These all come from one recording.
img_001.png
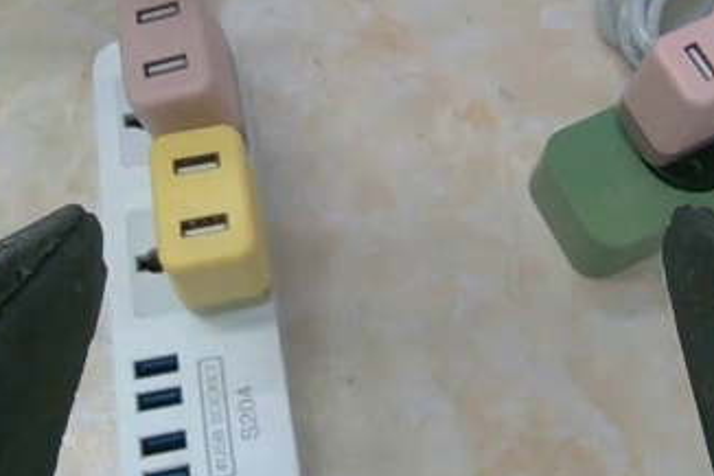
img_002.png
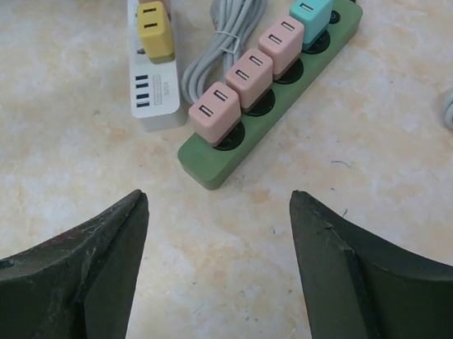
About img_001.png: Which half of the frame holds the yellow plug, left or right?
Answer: Left.
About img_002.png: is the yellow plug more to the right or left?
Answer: Left.
